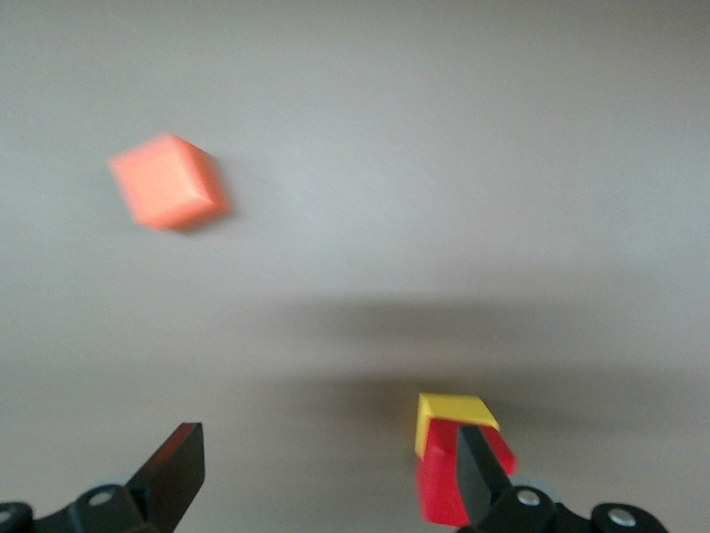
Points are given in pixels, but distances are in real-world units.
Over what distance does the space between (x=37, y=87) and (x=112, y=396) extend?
25.8 centimetres

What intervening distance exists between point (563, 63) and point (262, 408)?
14.34 inches

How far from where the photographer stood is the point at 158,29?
1.101ft

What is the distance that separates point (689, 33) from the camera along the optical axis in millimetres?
328

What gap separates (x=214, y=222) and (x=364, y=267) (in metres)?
0.126

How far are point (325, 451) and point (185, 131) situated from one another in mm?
284

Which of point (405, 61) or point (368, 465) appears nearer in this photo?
point (405, 61)

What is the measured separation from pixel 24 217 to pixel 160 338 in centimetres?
14.8

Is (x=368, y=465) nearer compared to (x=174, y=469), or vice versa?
(x=174, y=469)

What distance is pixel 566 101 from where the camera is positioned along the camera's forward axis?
33.3 centimetres

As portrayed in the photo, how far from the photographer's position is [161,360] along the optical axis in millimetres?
354

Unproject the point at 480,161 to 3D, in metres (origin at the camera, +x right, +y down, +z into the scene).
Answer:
(0.096, -0.086, 0.338)

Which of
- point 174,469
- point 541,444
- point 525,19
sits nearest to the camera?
point 174,469

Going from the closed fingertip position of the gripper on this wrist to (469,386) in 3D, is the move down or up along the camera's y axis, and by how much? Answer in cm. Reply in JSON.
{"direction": "down", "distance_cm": 3.2}

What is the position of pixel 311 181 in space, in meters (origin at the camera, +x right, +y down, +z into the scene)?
(-0.038, -0.071, 0.341)

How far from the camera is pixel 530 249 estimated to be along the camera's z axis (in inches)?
13.47

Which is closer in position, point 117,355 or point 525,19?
point 525,19

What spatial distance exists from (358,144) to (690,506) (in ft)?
1.325

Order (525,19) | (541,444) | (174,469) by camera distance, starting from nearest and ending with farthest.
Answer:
1. (174,469)
2. (525,19)
3. (541,444)

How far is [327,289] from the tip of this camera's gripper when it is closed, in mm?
190

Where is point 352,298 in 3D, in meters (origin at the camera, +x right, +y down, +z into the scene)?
(-0.005, 0.022, 0.348)

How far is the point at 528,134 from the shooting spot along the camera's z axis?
33.6 cm

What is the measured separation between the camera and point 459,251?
343 millimetres

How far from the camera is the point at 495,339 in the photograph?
34.8 cm

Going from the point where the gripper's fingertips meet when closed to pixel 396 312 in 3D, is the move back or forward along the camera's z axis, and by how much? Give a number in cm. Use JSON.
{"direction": "forward", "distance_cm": 18.4}

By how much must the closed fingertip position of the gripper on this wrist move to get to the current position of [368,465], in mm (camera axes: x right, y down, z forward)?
(19, 100, 193)

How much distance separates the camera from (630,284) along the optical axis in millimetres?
343
